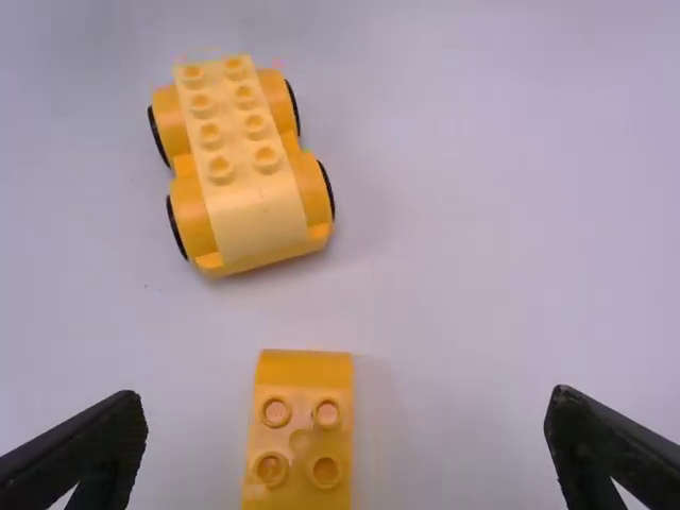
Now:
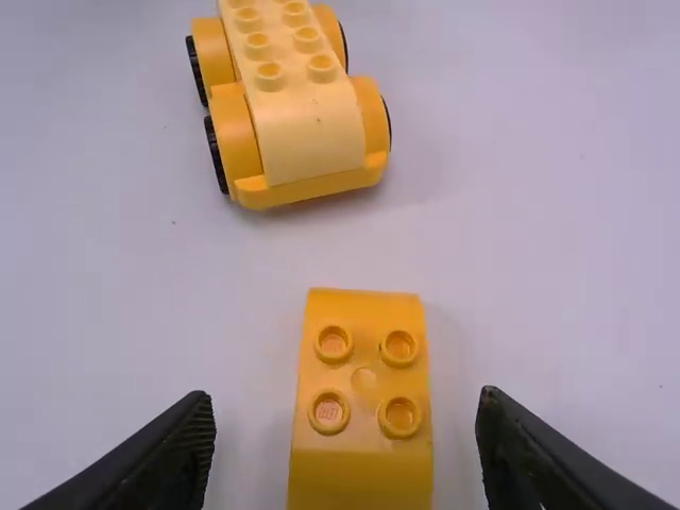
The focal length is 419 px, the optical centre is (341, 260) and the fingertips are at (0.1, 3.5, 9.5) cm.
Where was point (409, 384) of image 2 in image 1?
[334, 445]
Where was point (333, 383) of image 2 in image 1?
[273, 445]
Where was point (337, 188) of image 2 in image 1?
[285, 256]
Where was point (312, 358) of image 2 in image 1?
[258, 423]
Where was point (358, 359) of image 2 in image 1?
[294, 424]
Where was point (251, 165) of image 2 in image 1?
[207, 242]
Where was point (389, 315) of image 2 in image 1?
[321, 388]
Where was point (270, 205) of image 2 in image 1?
[226, 274]
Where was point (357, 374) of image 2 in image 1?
[293, 437]
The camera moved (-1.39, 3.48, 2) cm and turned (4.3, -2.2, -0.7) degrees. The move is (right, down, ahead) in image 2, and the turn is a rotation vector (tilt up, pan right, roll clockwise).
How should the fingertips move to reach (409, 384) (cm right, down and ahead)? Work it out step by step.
Same point in image 1: (334, 445)
Lens distortion: small
Corrected for the turn = (334, 445) rotated by (-4.3, 2.2, 0.7) degrees = (348, 484)
Parallax in y = 484 - 384 = 100 px
Pixels from centre = 484 - 260 = 224 px
Depth = (focal length · move down - pixels from centre · move ahead) / parallax = (419 · 3.48 - 224 · 2) / 100 = (1458.12 - 448) / 100 = 1010.12 / 100 = 10.1 cm
Right of the camera = (x - centre x) · depth / focal length = (409 - 341) · 10.1 / 419 = 1.6 cm
Down from the camera = (y - centre y) · depth / focal length = (384 - 260) · 10.1 / 419 = 3.0 cm
Offset = (right, down, depth) - fingertips = (1.6, 3.0, 10.1) - (0.1, 3.5, 9.5) = (1.5, -0.5, 0.6) cm
Would closing now pinch that exact spot? maybe
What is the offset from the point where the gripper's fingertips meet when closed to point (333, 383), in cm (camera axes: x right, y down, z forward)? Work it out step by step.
Same point in image 1: (273, 445)
Lens distortion: small
Corrected for the turn = (273, 445) rotated by (-4.3, 2.2, 0.7) degrees = (285, 482)
Parallax in y = 482 - 383 = 99 px
Pixels from centre = 482 - 260 = 222 px
Depth = (focal length · move down - pixels from centre · move ahead) / parallax = (419 · 3.48 - 222 · 2) / 99 = (1458.12 - 444) / 99 = 1014.12 / 99 = 10.2 cm
Right of the camera = (x - centre x) · depth / focal length = (333 - 341) · 10.2 / 419 = -0.2 cm
Down from the camera = (y - centre y) · depth / focal length = (383 - 260) · 10.2 / 419 = 3.0 cm
Offset = (right, down, depth) - fingertips = (-0.2, 3.0, 10.2) - (0.1, 3.5, 9.5) = (-0.3, -0.5, 0.7) cm
Would closing now pinch that exact spot? maybe
